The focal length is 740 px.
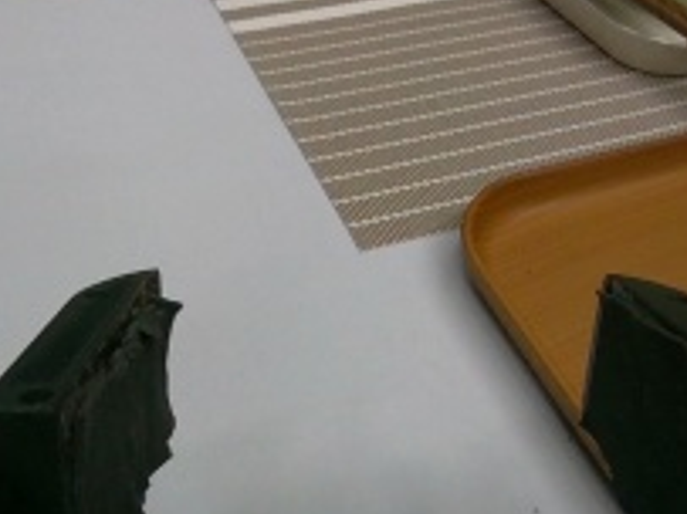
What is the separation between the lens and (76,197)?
0.252 m

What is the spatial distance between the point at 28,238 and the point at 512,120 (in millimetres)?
184

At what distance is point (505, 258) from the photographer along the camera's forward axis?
0.231 meters

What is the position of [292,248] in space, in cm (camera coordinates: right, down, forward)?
(-1.7, -0.2, 23.8)

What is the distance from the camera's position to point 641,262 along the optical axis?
233mm

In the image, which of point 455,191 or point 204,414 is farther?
point 455,191

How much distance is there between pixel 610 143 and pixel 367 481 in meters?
0.172

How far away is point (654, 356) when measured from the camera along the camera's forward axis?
0.087m

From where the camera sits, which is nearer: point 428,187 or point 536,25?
point 428,187

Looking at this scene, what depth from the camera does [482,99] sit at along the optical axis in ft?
0.995

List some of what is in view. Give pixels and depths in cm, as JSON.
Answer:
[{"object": "chopstick", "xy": [681, 11], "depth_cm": 30.5}]

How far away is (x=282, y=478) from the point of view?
0.179m

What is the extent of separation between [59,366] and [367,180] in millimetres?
198

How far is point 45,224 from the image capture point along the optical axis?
242mm

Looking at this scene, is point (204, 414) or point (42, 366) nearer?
point (42, 366)

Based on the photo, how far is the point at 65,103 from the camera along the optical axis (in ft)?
0.963

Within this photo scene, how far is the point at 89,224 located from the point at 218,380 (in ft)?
0.264

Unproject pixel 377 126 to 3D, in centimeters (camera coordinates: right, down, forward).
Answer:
(1.3, -5.0, 28.8)
